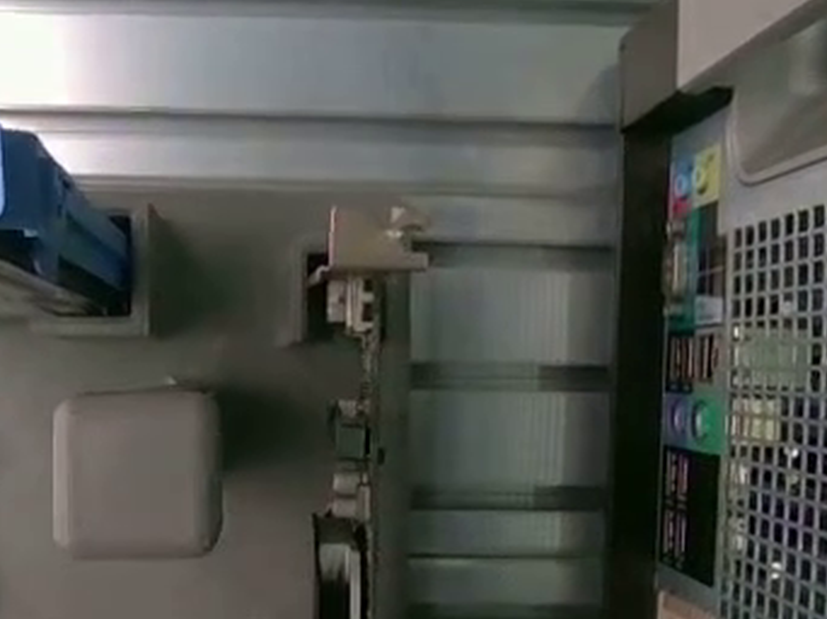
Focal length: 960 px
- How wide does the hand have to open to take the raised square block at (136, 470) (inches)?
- 1.2 in
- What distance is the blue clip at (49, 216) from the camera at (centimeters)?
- 16.4 cm
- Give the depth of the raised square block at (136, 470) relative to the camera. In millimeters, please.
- 166 mm
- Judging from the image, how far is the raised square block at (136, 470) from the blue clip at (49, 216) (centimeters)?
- 4.6 cm
